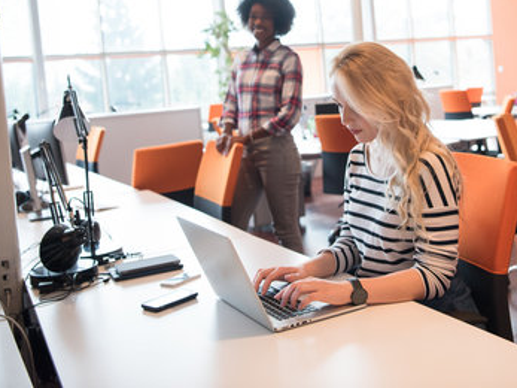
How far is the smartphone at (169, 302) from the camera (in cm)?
148.7
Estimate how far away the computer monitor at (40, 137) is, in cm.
299.2
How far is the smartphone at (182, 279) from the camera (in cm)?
166.8
